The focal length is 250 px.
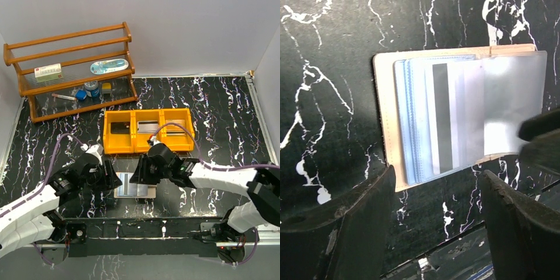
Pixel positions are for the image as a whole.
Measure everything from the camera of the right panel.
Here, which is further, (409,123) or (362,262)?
(409,123)

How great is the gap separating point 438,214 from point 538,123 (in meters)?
0.122

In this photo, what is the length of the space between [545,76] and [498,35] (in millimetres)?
81

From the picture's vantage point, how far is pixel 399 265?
0.228 meters

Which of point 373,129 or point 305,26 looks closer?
point 305,26

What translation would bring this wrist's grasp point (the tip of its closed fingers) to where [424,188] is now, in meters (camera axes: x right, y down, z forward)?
(-0.005, 0.022, 0.069)

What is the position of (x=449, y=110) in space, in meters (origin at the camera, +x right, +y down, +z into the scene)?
(0.023, -0.023, 0.196)

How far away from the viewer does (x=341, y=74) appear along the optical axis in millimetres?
164

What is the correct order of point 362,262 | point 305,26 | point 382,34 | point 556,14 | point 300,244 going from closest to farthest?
point 300,244 → point 362,262 → point 305,26 → point 382,34 → point 556,14

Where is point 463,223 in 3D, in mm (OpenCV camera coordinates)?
(45, 85, 253)

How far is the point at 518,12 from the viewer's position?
0.719 feet

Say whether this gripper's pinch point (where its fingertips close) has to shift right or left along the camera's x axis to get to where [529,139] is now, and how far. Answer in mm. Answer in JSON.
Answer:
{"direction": "right", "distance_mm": 70}

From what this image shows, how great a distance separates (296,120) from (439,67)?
0.100m

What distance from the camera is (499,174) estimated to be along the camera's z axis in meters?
0.261

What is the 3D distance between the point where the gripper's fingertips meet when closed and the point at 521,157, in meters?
0.053

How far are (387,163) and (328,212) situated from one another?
0.366 ft

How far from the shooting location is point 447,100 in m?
0.192

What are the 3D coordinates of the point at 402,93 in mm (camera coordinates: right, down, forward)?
(-12, -33, 178)

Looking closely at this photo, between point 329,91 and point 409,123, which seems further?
point 409,123

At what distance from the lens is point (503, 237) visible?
0.089 m

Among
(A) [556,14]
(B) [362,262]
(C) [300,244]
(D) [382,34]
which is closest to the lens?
(C) [300,244]

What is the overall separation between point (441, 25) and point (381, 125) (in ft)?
0.287

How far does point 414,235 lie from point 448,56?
0.155m

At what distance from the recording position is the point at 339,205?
0.294 ft

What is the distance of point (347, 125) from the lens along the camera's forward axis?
6.85 inches

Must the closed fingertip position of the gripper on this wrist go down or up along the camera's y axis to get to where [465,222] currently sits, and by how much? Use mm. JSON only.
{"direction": "down", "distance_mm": 65}

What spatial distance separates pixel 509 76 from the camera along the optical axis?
22.0 cm
